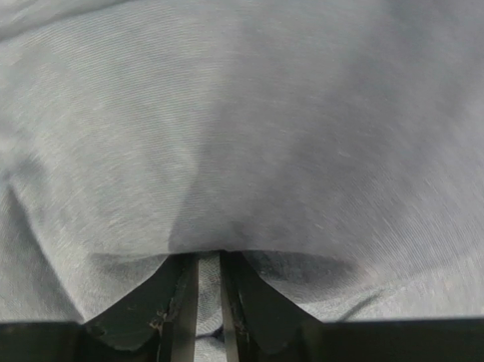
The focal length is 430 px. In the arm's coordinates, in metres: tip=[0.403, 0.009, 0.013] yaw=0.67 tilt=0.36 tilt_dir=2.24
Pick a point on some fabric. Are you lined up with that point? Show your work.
Fabric: pixel (366, 121)
Where the gripper would land: (213, 248)
Error right in the picture ≈ 0.046 m
Error up in the picture ≈ 0.047 m
Picture right, in the arm's axes = (cos(yaw), sin(yaw)) = (cos(0.67), sin(0.67)) = (0.784, 0.621)
Picture up, in the arm's axes = (-sin(yaw), cos(yaw)) = (-0.621, 0.784)
Move = error right × picture right + error up × picture up = 0.046 × (0.784, 0.621) + 0.047 × (-0.621, 0.784) = (0.007, 0.065) m
New position = tip + move = (0.403, 0.009) + (0.007, 0.065) = (0.410, 0.074) m
Distance to move = √(0.007² + 0.065²) = 0.065 m
Lined up (within 0.02 m)? 0.065 ≥ 0.02, so no
